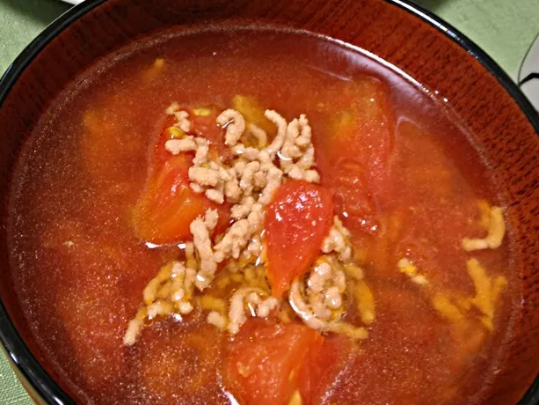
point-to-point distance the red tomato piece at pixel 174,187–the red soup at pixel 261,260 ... 27 mm
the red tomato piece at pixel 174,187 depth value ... 260 mm
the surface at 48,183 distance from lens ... 264 mm
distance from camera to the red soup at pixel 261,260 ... 256 mm
